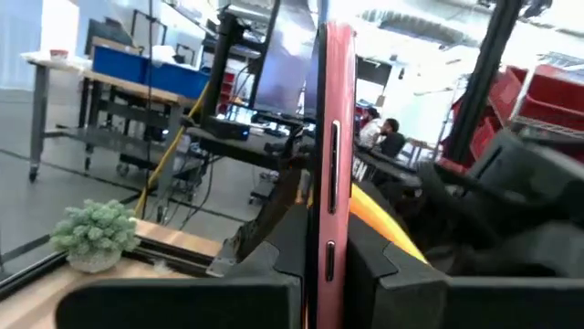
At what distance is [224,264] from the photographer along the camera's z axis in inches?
29.15

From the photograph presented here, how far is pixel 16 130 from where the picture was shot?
3531 mm

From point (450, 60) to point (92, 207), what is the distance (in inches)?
208.17

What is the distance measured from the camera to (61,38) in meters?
2.73

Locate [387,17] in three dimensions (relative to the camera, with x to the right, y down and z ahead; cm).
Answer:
(142.5, -229.6, 450.7)

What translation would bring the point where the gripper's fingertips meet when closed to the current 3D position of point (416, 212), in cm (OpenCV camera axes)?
(9.2, 1.8, 13.6)

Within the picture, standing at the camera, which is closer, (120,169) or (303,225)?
(303,225)

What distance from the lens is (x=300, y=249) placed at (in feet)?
0.23

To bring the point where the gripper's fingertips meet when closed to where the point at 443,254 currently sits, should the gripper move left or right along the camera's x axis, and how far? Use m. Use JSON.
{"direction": "right", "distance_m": 0.096}

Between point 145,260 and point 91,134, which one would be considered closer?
point 145,260

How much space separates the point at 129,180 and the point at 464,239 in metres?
3.71

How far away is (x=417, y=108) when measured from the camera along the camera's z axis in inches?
179.15

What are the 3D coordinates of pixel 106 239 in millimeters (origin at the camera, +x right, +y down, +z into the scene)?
(-378, 145, 588)

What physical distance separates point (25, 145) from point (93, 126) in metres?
0.79

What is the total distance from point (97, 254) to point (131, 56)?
2286 millimetres

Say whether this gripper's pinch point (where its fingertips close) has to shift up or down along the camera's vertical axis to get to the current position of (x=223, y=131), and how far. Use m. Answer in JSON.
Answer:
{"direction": "up", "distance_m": 0.143}

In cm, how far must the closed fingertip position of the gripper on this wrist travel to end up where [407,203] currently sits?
17.0

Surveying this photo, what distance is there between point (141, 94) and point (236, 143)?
275.0cm

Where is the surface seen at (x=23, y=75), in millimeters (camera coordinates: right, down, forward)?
(-3491, -1184, 3766)

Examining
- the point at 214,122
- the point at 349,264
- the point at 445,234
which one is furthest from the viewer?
the point at 214,122

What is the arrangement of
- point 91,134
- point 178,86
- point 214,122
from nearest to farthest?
1. point 214,122
2. point 178,86
3. point 91,134

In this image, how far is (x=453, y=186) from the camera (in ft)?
0.74

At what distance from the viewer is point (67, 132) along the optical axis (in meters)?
3.07

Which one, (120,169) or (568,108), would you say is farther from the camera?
(120,169)

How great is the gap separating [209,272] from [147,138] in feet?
10.04

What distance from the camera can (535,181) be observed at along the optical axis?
0.19 metres

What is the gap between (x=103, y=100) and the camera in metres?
3.28
